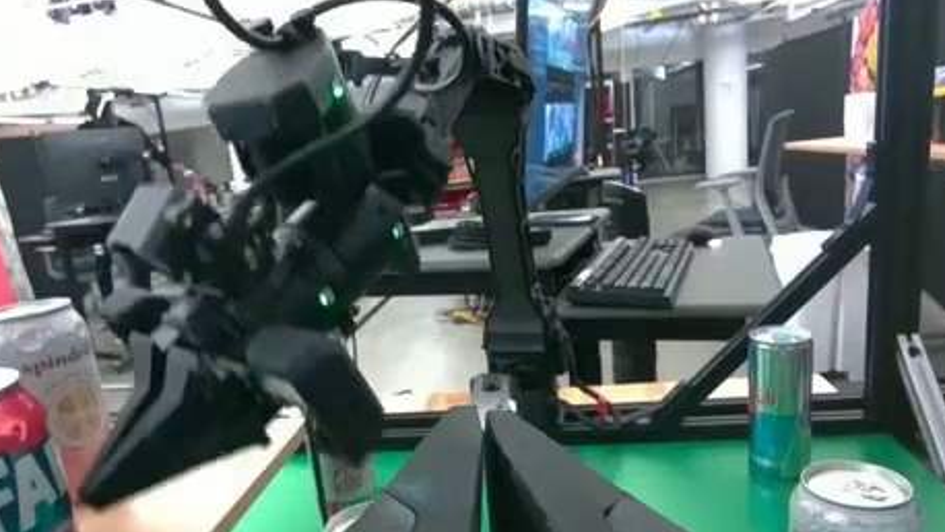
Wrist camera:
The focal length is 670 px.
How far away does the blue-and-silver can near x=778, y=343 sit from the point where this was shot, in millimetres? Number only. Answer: 595
